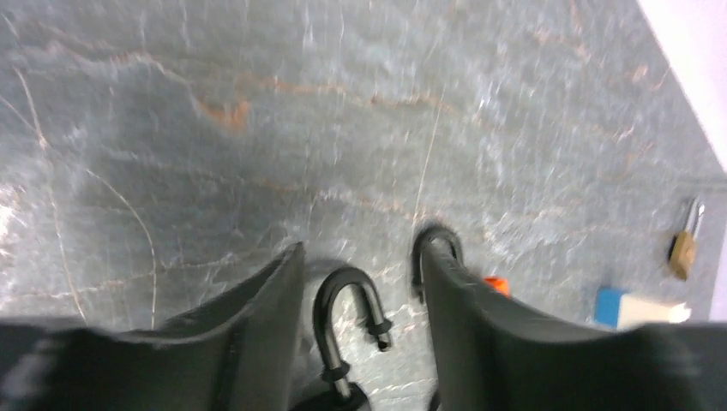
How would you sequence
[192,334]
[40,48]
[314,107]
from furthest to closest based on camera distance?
[314,107], [40,48], [192,334]

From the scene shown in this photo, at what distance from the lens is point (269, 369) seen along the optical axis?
88 millimetres

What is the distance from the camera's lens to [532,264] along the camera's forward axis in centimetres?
27.7

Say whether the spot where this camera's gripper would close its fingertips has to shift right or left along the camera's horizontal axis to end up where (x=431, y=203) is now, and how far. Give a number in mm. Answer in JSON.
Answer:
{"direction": "right", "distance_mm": 37}

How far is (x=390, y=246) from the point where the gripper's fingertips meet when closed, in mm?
44

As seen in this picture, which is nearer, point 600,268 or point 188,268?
point 188,268

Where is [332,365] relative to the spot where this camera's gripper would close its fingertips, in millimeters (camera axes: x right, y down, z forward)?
(-14, 48, 6)

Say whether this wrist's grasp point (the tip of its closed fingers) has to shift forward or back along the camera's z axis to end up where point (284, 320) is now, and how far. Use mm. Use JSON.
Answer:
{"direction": "back", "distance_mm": 47}

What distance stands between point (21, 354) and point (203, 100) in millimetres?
117

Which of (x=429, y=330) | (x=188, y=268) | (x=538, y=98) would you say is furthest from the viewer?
(x=538, y=98)

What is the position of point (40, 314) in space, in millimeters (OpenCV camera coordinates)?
(-100, 33, 112)

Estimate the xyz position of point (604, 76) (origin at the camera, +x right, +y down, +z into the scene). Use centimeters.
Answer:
(20.5, -11.4, 32.1)

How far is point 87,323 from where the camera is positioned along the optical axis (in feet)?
0.390

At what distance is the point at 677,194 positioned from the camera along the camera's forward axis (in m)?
0.474

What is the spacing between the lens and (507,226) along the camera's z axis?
0.253m

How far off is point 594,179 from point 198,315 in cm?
34.5

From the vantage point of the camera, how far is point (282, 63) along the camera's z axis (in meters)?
0.150

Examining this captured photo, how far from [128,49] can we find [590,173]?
1.103ft

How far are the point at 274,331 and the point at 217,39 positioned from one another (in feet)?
0.348

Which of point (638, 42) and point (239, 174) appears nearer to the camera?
point (239, 174)

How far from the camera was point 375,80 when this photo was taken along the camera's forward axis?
0.178 metres

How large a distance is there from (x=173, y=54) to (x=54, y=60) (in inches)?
1.29

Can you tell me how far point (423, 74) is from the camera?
19.5 cm

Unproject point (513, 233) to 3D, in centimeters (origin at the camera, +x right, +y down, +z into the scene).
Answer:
(10.0, 1.8, 25.8)

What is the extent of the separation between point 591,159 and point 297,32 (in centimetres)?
27.8

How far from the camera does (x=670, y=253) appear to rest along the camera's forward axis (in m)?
0.476

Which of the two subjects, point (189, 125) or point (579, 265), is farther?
point (579, 265)
